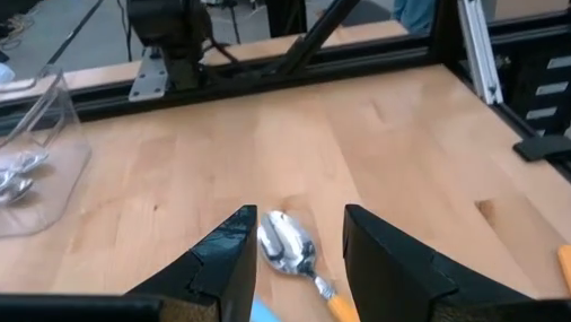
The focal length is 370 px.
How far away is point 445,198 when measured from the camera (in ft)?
1.117

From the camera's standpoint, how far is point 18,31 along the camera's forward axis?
3.340 m

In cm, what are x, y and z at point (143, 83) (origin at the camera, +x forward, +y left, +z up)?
(51.7, 20.5, 11.3)

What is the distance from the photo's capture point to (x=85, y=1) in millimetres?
3936

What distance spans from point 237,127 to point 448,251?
272 mm

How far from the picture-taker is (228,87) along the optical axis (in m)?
0.503

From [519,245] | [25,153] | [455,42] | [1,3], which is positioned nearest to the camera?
[1,3]

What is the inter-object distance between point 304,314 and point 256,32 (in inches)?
103.66

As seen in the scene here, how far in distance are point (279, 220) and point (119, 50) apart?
2906mm

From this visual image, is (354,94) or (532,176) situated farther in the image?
(354,94)

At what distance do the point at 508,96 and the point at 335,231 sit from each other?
1.360 ft

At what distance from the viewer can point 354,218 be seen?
96mm

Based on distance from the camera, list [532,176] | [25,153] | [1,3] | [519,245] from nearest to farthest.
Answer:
[1,3], [519,245], [532,176], [25,153]

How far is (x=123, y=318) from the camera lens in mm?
34

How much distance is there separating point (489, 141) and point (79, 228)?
42.9cm

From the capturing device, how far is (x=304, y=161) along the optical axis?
0.398m

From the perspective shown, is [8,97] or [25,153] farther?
[8,97]

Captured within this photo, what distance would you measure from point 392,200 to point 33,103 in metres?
0.515

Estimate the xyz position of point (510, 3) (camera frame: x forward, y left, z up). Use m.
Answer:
(1.740, -1.036, 0.724)

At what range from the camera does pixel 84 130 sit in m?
0.481

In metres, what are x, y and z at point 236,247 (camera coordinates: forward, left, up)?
(0.076, 0.010, -0.018)

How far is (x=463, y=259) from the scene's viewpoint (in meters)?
0.291

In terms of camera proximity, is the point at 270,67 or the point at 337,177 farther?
the point at 270,67
